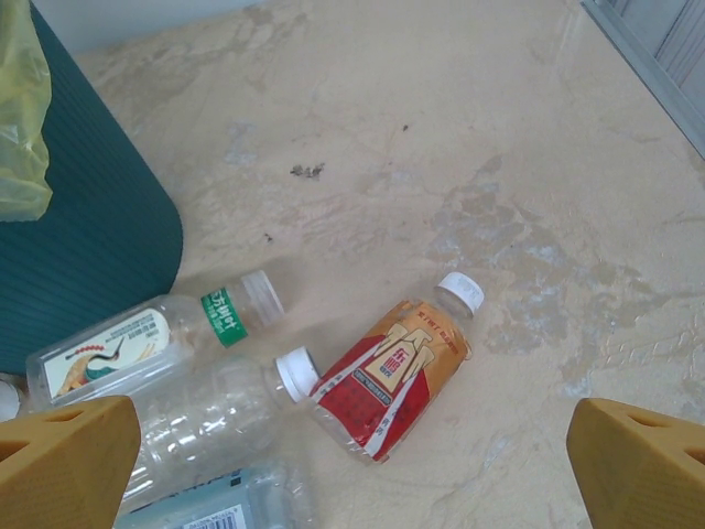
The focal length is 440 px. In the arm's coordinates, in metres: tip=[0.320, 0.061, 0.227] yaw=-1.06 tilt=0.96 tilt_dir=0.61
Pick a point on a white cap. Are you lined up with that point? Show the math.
White cap: at (462, 291)
Going straight down, the gripper lands at: (397, 467)
Error right in the image: about 0.048 m
Error up in the image: about 0.102 m
Image right, in the arm's axes = (cos(yaw), sin(yaw)) = (cos(-1.06), sin(-1.06)) = (0.489, -0.872)
Image up, in the arm's axes = (-sin(yaw), cos(yaw)) = (0.872, 0.489)
Move = error right * image right + error up * image up = 0.048 * (0.489, -0.872) + 0.102 * (0.872, 0.489) = (0.112, 0.008) m
Goal = tip + move = (0.320, 0.061) + (0.112, 0.008) = (0.432, 0.069) m
Distance to move = sqrt(0.112^2 + 0.008^2) = 0.112 m
Lined up (within 0.02 m)? 0.112 >= 0.02, so no
